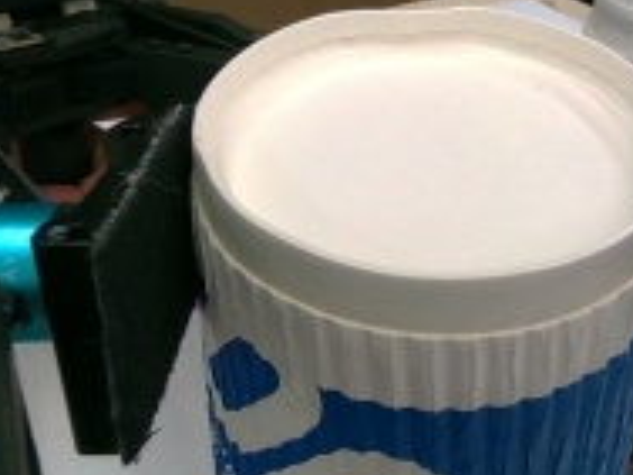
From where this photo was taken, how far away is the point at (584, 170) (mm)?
88
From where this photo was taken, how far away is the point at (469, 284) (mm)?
71
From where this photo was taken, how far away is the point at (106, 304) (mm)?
75
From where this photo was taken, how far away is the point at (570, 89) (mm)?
101
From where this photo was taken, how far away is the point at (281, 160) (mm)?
90
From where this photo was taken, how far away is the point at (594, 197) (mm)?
84
